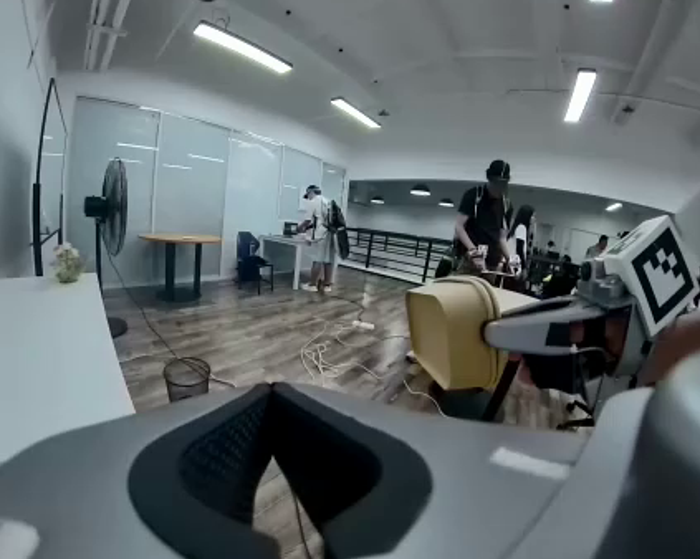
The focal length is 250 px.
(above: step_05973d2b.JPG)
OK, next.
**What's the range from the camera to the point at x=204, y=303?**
~2.52 m

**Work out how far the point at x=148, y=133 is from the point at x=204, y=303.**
~2.36 m

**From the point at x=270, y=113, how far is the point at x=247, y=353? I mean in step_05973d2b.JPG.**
~4.04 m

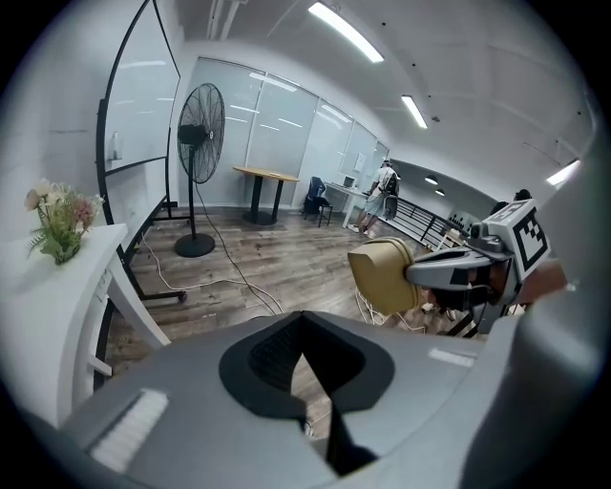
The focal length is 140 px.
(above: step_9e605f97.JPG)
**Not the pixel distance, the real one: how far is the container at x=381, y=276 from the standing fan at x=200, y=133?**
~1.37 m

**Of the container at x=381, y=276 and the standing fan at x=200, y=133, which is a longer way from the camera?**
the standing fan

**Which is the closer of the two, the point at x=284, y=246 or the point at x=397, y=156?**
the point at x=284, y=246

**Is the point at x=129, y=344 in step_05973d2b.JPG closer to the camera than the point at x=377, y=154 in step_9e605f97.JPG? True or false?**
true

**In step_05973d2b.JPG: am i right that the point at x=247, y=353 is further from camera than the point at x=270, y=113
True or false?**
false

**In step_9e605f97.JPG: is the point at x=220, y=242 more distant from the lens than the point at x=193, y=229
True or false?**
true

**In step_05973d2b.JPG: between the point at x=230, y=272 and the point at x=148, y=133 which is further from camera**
the point at x=230, y=272

